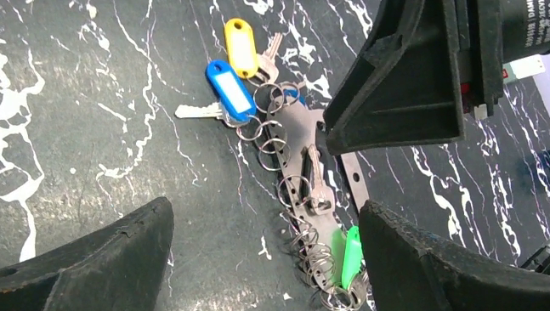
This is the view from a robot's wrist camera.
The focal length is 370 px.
Prompt: what is distance between the surface at x=508, y=21 and the surface at x=440, y=308
Reply in plain English.
Response: Approximately 6.8 in.

Prompt: what is distance between the surface at x=36, y=143 and the surface at x=468, y=183
Reply in plain English.
Response: Approximately 15.9 in.

Prompt: what is distance between the surface at x=403, y=172 and the surface at x=399, y=140
Reply in plain English.
Response: Approximately 5.1 in.

Prompt: am i right that the surface at x=440, y=308 is further from camera than the surface at x=468, y=183
Response: no

Prompt: Depth-wise, the surface at x=265, y=87 or the surface at x=36, y=143: which comes first? Reply in plain English.
Response: The nearer one is the surface at x=36, y=143.

Prompt: Tell me: the surface at x=403, y=172 or the surface at x=399, y=140, which is nearer the camera? Reply in plain English.
Response: The nearer one is the surface at x=399, y=140.

Prompt: Looking at this photo, what's the depth of the surface at x=508, y=21? Reply in plain English.
Response: The surface at x=508, y=21 sits about 7.4 in away.

